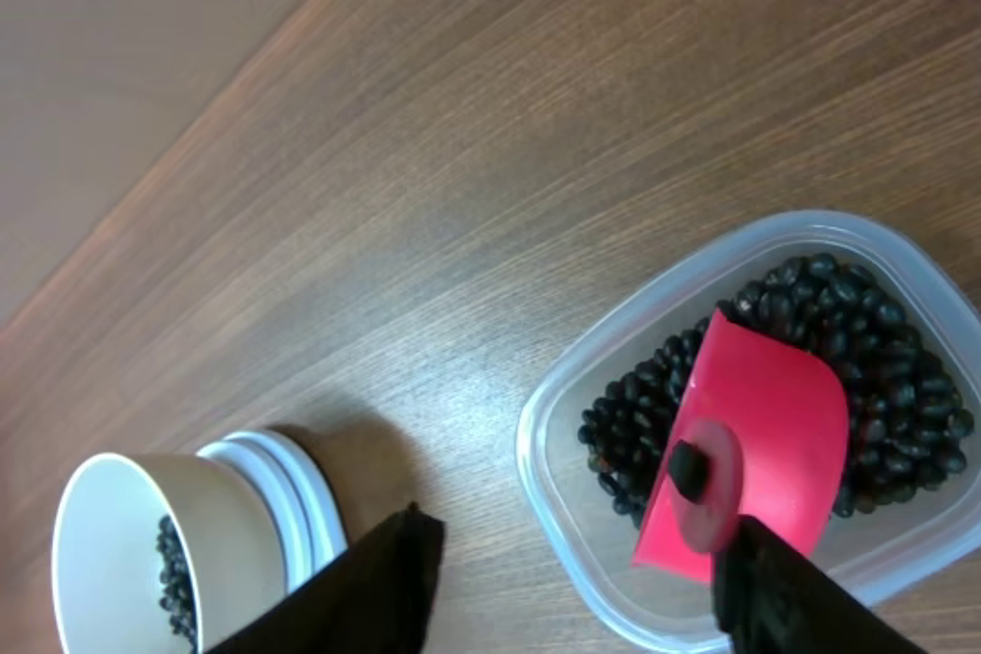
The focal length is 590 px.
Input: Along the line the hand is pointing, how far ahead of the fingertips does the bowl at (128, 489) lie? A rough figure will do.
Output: Roughly 0.23 m ahead of the tips.
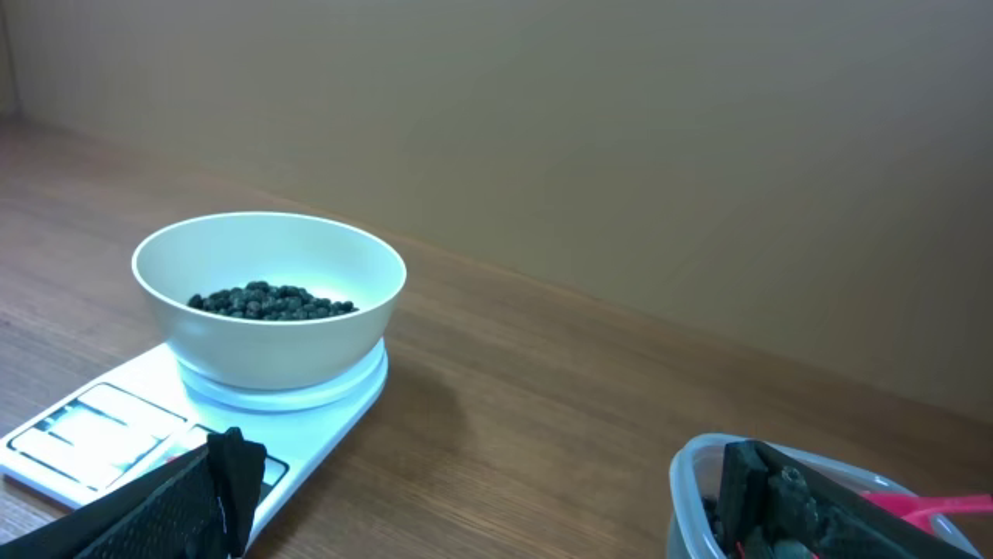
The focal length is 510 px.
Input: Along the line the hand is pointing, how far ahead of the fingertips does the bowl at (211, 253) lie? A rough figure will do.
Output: Roughly 0.27 m ahead of the tips.
